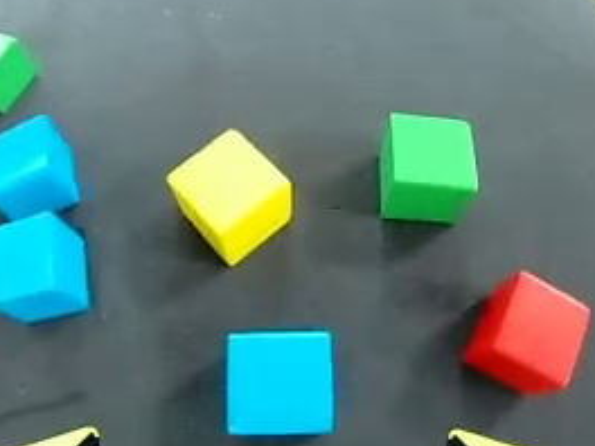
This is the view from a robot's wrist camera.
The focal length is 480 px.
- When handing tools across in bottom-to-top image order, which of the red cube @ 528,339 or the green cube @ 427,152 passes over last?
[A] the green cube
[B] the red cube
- A
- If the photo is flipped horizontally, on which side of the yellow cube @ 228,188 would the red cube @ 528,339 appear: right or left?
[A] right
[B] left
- B
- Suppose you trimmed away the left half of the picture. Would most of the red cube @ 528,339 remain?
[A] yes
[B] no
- A
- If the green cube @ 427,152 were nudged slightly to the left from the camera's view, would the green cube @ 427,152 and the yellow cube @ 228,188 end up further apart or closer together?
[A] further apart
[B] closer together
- B
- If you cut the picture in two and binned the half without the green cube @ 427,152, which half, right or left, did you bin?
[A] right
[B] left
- B
